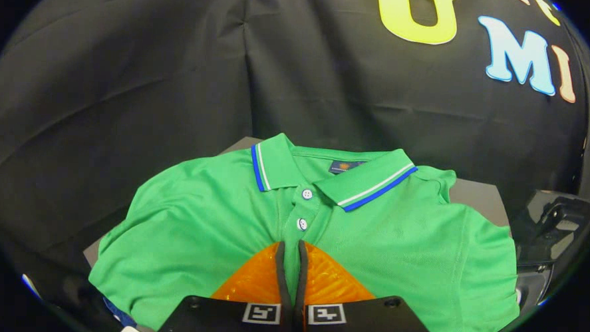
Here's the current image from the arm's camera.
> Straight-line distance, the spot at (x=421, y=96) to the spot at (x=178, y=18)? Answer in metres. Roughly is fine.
Around 0.83 m.
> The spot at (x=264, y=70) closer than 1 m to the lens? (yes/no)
Yes.
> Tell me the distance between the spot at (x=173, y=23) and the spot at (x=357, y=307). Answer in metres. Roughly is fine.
Around 0.71 m.
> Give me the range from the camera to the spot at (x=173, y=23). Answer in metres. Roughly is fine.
Around 0.40 m.
